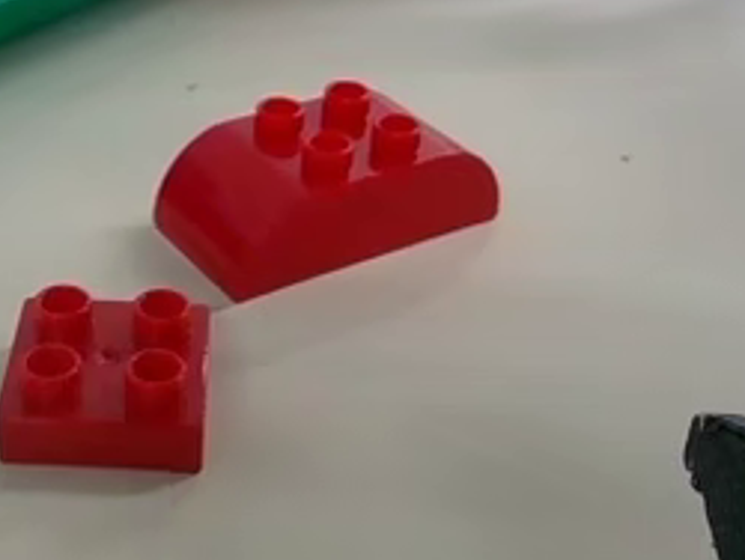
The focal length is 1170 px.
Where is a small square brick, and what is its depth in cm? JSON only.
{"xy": [105, 379], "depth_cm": 18.3}
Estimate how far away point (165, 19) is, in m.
0.318
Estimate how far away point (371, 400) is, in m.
0.195
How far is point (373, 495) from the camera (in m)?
0.178
